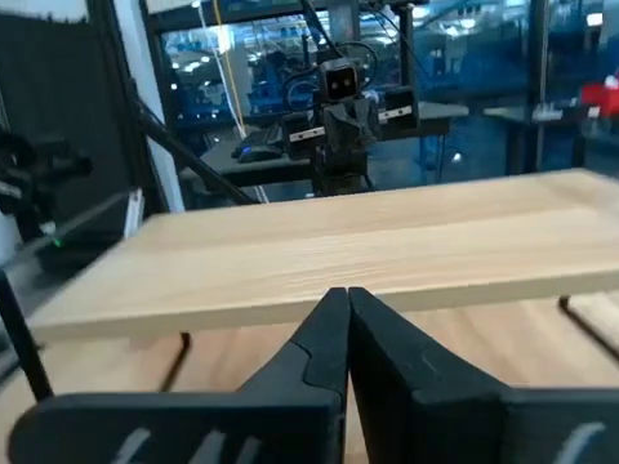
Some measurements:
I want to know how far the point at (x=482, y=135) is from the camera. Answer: 358.9cm.
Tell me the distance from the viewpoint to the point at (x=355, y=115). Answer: About 56.9cm from the camera.
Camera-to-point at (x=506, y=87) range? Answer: The point at (x=506, y=87) sits about 358.3cm away.
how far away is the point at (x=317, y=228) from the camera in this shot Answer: The point at (x=317, y=228) sits about 31.7cm away.
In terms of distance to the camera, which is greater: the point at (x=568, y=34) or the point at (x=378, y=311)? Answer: The point at (x=568, y=34) is farther.
